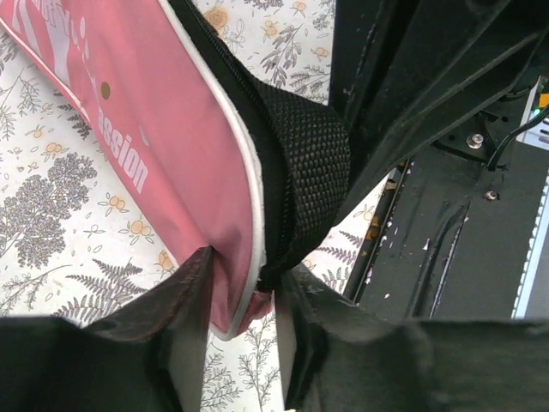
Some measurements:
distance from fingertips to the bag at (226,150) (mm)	53
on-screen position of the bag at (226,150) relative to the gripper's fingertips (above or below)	above
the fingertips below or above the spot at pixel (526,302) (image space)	above
